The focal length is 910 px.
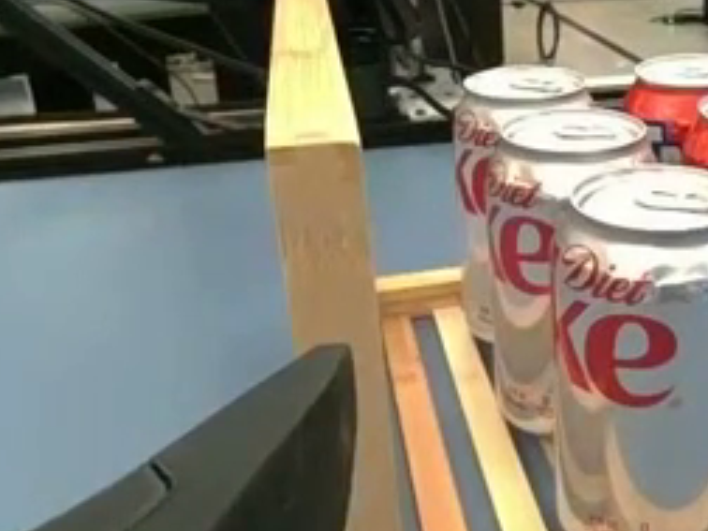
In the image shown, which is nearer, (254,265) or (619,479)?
(619,479)

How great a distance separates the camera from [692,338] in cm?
24.2

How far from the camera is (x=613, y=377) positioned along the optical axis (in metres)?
0.255

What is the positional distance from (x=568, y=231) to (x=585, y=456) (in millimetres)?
71

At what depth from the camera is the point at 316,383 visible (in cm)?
9.3

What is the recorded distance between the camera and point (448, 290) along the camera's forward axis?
45.6cm

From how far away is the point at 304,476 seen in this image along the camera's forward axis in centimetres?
8.5

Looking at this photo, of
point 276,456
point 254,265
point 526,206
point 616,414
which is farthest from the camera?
point 254,265

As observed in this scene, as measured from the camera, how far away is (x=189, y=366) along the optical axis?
446mm

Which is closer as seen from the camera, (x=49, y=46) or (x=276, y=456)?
(x=276, y=456)

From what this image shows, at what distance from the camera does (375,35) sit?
0.725 meters

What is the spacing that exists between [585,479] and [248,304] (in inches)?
10.35

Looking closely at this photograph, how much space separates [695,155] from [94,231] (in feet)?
1.342

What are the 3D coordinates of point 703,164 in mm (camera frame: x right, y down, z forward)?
(132, -39, 328)

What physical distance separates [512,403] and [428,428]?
0.037 metres

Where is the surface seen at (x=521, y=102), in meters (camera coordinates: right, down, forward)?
(0.065, -0.063, 0.347)

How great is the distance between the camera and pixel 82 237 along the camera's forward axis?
61.4cm

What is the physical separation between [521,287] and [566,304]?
65 mm

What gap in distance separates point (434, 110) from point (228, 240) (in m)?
0.254

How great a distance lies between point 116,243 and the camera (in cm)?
60.4

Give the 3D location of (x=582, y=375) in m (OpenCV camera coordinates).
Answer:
(0.068, 0.033, 0.262)

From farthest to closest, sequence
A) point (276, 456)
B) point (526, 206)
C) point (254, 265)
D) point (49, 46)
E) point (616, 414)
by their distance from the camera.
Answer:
point (49, 46)
point (254, 265)
point (526, 206)
point (616, 414)
point (276, 456)
